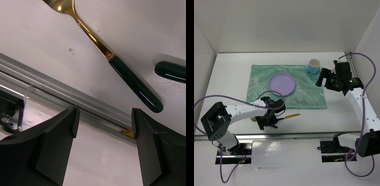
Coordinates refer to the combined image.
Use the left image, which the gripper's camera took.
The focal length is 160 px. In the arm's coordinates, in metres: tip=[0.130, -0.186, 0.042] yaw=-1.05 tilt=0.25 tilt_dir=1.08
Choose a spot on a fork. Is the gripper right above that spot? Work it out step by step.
Fork: pixel (110, 56)
Going straight down, the gripper lands at: (109, 88)
Gap right in the image ≈ 0.002 m
Gap up in the image ≈ 0.042 m
Image right, in the arm's axes = (cos(yaw), sin(yaw)) = (cos(-1.05), sin(-1.05)) = (0.498, -0.867)
Image up, in the arm's axes = (-sin(yaw), cos(yaw)) = (0.867, 0.498)
Move = gap right × image right + gap up × image up = 0.002 × (0.498, -0.867) + 0.042 × (0.867, 0.498) = (0.037, 0.019) m
Goal = tip + move = (0.130, -0.186) + (0.037, 0.019) = (0.167, -0.167) m
Distance to move = √(0.037² + 0.019²) = 0.042 m
Lined up (within 0.02 m)? 0.042 ≥ 0.02, so no
